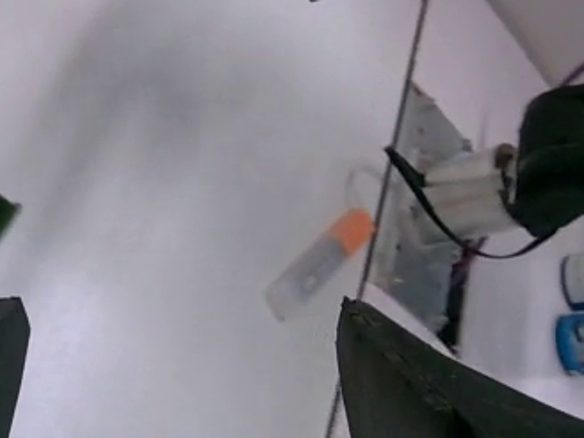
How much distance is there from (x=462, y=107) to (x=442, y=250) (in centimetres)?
15.9

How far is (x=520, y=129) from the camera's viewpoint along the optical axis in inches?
20.38

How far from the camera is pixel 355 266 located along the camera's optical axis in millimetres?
520

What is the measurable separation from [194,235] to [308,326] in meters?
0.109

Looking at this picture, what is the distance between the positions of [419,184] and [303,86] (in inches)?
4.80

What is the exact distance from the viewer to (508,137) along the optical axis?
752mm

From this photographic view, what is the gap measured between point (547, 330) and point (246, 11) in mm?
446

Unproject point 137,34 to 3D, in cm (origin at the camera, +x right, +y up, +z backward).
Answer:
(-9.3, 11.1, -41.3)

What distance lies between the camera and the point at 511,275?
69.2 centimetres

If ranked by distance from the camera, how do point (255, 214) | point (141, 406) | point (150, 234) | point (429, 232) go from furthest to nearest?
point (429, 232) > point (255, 214) > point (150, 234) > point (141, 406)

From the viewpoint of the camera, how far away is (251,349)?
42.6 centimetres

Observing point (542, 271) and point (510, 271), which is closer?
point (510, 271)

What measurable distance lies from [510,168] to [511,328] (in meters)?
0.205

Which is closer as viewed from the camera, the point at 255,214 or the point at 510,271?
the point at 255,214

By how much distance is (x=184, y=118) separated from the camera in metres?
0.426

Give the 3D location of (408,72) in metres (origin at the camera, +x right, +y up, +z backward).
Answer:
(0.102, 0.131, -0.643)

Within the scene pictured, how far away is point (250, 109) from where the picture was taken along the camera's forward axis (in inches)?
18.66

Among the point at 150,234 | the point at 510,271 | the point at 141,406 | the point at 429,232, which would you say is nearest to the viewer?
the point at 141,406

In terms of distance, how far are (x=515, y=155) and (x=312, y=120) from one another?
0.148 m

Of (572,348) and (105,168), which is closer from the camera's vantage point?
(105,168)

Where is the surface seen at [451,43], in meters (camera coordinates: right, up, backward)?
(0.153, 0.170, -0.703)

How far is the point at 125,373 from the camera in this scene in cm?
35.6

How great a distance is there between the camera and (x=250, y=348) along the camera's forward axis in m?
0.426
